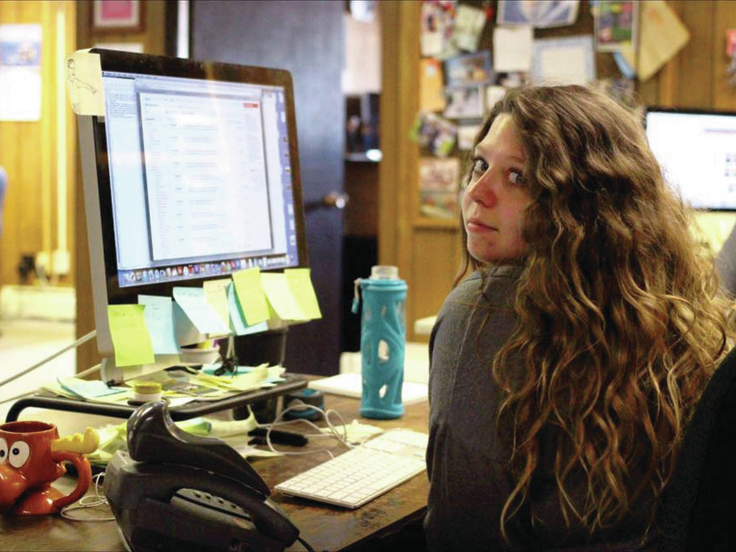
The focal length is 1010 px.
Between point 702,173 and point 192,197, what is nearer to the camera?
point 192,197

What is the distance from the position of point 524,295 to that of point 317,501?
35 cm

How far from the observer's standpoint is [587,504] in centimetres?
101

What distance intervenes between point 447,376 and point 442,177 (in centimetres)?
334

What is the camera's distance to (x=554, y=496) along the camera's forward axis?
1.02 metres

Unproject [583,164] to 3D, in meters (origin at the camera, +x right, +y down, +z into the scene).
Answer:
(0.23, -0.12, 1.09)

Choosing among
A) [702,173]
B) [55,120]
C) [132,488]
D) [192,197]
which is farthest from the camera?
[55,120]

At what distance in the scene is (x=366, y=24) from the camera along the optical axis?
696 cm

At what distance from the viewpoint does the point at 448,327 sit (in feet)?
3.59

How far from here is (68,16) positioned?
22.1 ft

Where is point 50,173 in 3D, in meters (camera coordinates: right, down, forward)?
(-2.13, -0.69, 6.78)

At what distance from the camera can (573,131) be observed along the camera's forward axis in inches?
43.3

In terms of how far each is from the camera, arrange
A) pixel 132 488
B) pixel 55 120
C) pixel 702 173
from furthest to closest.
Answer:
pixel 55 120, pixel 702 173, pixel 132 488

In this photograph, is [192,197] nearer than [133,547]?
No

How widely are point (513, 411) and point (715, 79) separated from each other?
10.7 ft

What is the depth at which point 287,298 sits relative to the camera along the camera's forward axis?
5.25 ft

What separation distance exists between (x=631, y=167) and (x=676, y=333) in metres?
0.19

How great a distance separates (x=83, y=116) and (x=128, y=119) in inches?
2.9

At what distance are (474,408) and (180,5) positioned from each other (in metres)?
2.20

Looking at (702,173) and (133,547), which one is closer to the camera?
(133,547)

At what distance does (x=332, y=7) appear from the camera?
143 inches

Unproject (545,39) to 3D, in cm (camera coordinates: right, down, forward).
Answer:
(72, -96, 409)

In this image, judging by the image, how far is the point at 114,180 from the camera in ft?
4.28
